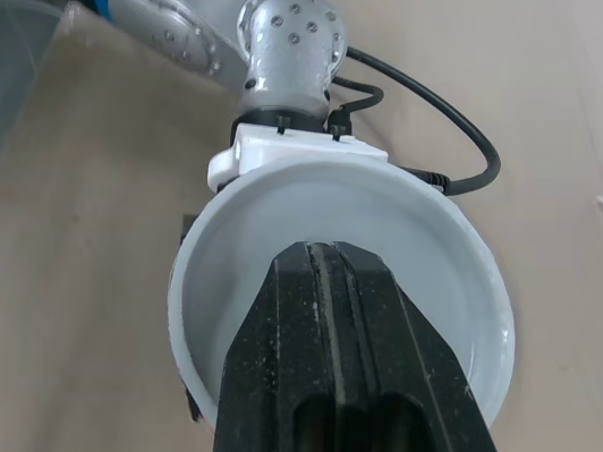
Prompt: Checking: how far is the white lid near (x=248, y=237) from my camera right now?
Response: about 9.6 cm

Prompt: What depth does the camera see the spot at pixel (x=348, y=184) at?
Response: about 10.0 cm

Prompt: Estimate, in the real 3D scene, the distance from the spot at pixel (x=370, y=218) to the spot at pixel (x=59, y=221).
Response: about 19.1 cm

